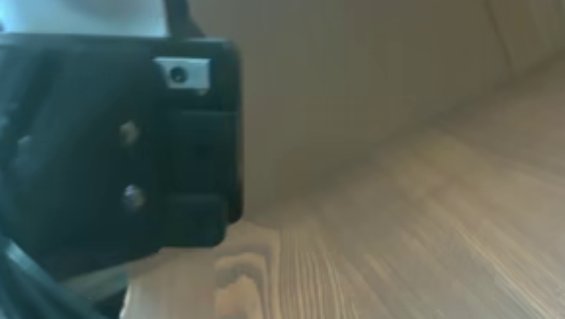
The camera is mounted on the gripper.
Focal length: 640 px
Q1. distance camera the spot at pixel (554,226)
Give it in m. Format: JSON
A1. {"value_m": 0.535}

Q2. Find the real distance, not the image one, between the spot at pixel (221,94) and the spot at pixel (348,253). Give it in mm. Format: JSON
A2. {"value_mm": 505}

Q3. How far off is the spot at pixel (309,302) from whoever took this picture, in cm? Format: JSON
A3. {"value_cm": 64.0}

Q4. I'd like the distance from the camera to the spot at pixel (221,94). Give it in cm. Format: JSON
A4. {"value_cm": 21.2}

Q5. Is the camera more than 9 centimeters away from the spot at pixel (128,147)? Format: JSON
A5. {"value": true}

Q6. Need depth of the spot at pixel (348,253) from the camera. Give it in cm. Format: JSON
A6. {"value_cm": 69.2}

